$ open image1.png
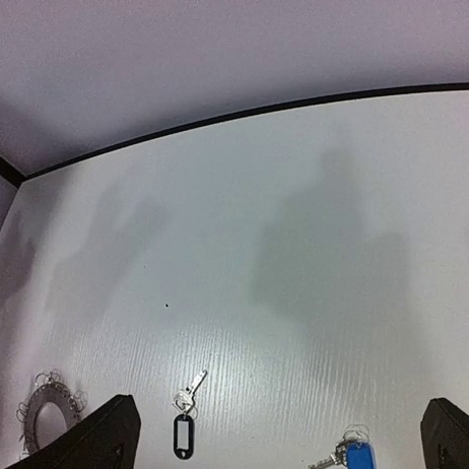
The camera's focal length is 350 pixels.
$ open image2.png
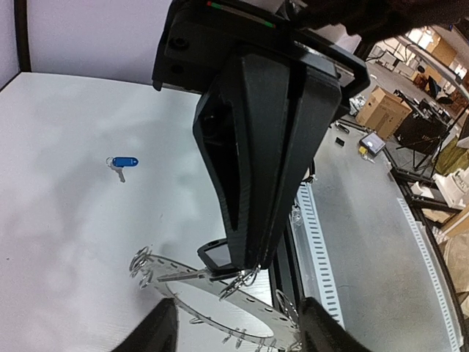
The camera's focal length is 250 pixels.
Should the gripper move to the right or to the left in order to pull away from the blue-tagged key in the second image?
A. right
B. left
A
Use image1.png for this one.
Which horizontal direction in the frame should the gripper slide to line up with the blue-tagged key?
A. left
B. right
B
